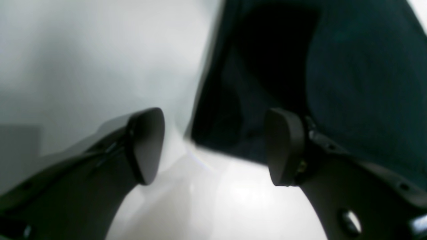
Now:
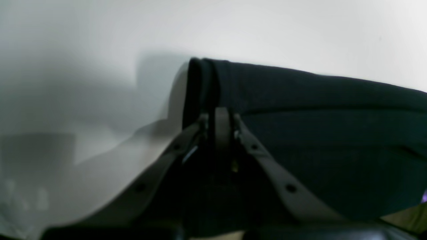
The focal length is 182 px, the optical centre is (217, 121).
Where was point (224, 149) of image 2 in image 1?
moved
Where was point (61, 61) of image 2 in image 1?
out of view
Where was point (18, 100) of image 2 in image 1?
out of view
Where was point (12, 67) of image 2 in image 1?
out of view
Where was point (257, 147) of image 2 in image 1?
on the gripper
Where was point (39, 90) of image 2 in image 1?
out of view
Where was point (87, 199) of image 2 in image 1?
out of view
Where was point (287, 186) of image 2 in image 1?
on the gripper
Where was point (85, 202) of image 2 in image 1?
out of view
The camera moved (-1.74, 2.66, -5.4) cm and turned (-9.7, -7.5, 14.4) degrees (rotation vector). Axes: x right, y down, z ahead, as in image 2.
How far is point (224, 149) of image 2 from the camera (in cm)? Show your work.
Match in image 1: it moved, so can't triangulate
Estimated depth: about 10.0 cm
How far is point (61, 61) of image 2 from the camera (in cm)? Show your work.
Match in image 1: out of view, so can't triangulate
Estimated depth: about 14.1 cm
